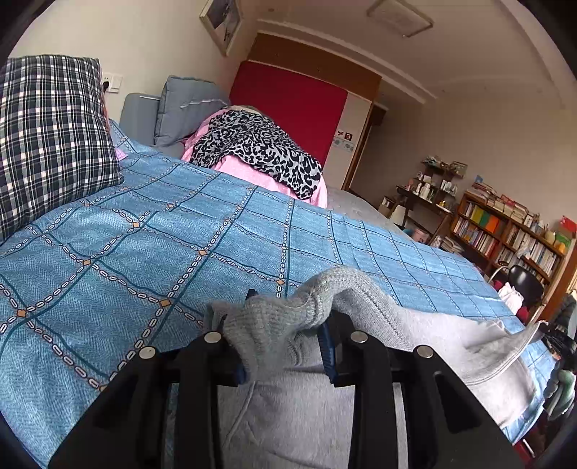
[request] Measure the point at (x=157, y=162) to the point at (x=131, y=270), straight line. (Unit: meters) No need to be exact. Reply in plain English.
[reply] Measured point to point, the point at (x=157, y=162) and the point at (x=131, y=270) are 0.50 meters apart.
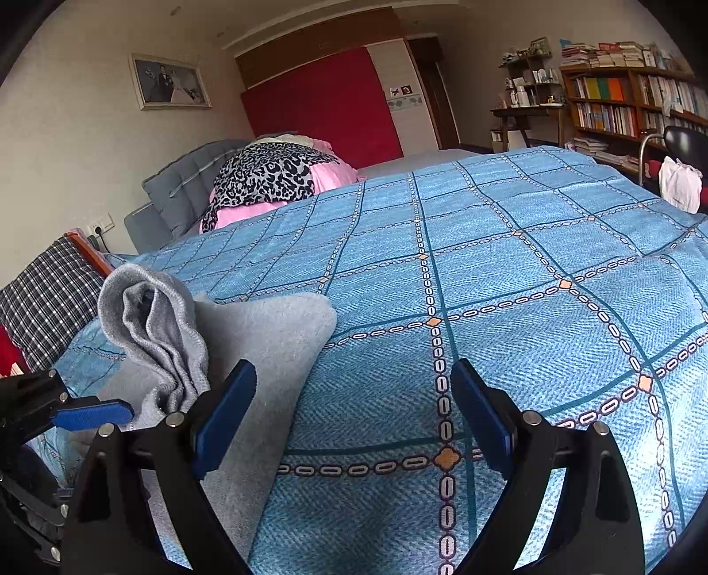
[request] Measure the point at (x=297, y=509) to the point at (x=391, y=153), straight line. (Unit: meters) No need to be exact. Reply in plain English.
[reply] Measured point to point, the point at (x=297, y=509) and the point at (x=391, y=153) are 3.65 meters apart.
